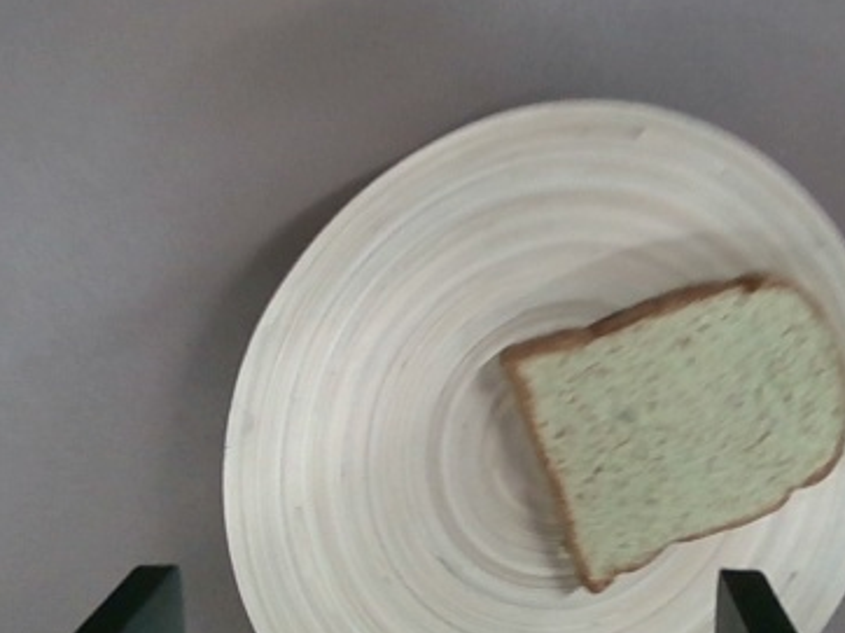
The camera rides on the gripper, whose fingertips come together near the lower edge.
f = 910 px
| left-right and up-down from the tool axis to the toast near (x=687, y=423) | right by 9.0 centimeters and down by 2.1 centimeters |
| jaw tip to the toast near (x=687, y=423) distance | 25.1 centimeters |
